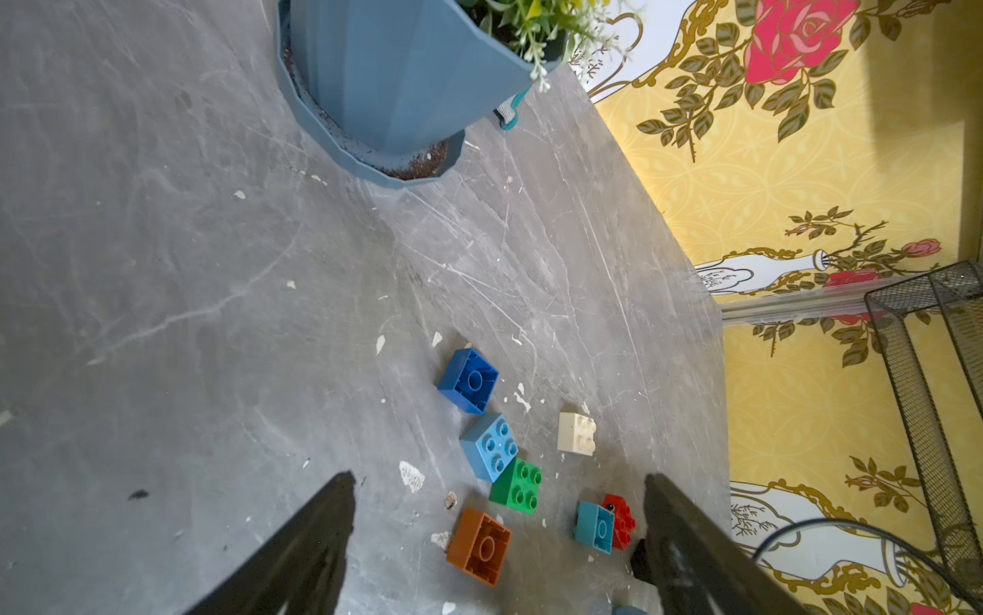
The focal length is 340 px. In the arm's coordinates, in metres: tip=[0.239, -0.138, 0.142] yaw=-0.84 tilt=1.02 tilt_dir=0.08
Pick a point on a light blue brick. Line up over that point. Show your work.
Light blue brick: at (490, 445)
Spot straight below the gripper: (322, 448)
Error right in the picture ≈ 0.107 m
Error up in the picture ≈ -0.005 m
Picture right, in the arm's axes = (cos(yaw), sin(yaw)) = (cos(-0.84), sin(-0.84)) = (0.667, -0.745)
Picture up, in the arm's axes = (-sin(yaw), cos(yaw)) = (0.745, 0.667)
Move = error right * picture right + error up * picture up = 0.107 * (0.667, -0.745) + (-0.005) * (0.745, 0.667) = (0.068, -0.083) m
Target = tip + move = (0.239, -0.138) + (0.068, -0.083) = (0.307, -0.221) m
Distance to move = sqrt(0.068^2 + (-0.083)^2) = 0.107 m
Lined up before moving (within 0.02 m)? 0.107 >= 0.02, so no
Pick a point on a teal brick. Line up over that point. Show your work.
Teal brick: at (595, 527)
Spot straight below the gripper: (322, 448)
Error right in the picture ≈ 0.229 m
Error up in the picture ≈ -0.077 m
Picture right, in the arm's axes = (cos(yaw), sin(yaw)) = (cos(-0.84), sin(-0.84)) = (0.667, -0.745)
Picture up, in the arm's axes = (-sin(yaw), cos(yaw)) = (0.745, 0.667)
Move = error right * picture right + error up * picture up = 0.229 * (0.667, -0.745) + (-0.077) * (0.745, 0.667) = (0.095, -0.222) m
Target = tip + move = (0.239, -0.138) + (0.095, -0.222) = (0.334, -0.360) m
Distance to move = sqrt(0.095^2 + (-0.222)^2) = 0.241 m
Lined up before moving (within 0.02 m)? 0.241 >= 0.02, so no
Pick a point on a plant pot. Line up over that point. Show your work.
Plant pot: at (393, 79)
Spot straight below the gripper: (322, 448)
Error right in the picture ≈ -0.015 m, ignoring height (the point only appears right of the landing spot because of the viewpoint)
Error up in the picture ≈ 0.163 m
Picture right, in the arm's axes = (cos(yaw), sin(yaw)) = (cos(-0.84), sin(-0.84)) = (0.667, -0.745)
Picture up, in the arm's axes = (-sin(yaw), cos(yaw)) = (0.745, 0.667)
Move = error right * picture right + error up * picture up = -0.015 * (0.667, -0.745) + 0.163 * (0.745, 0.667) = (0.111, 0.120) m
Target = tip + move = (0.239, -0.138) + (0.111, 0.120) = (0.350, -0.018) m
Distance to move = sqrt(0.111^2 + 0.120^2) = 0.163 m
Lined up before moving (within 0.02 m)? 0.163 >= 0.02, so no
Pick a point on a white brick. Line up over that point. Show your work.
White brick: at (574, 432)
Spot straight below the gripper: (322, 448)
Error right in the picture ≈ 0.211 m
Error up in the picture ≈ -0.003 m
Picture right, in the arm's axes = (cos(yaw), sin(yaw)) = (cos(-0.84), sin(-0.84)) = (0.667, -0.745)
Picture up, in the arm's axes = (-sin(yaw), cos(yaw)) = (0.745, 0.667)
Move = error right * picture right + error up * picture up = 0.211 * (0.667, -0.745) + (-0.003) * (0.745, 0.667) = (0.139, -0.159) m
Target = tip + move = (0.239, -0.138) + (0.139, -0.159) = (0.378, -0.297) m
Distance to move = sqrt(0.139^2 + (-0.159)^2) = 0.211 m
Lined up before moving (within 0.02 m)? 0.211 >= 0.02, so no
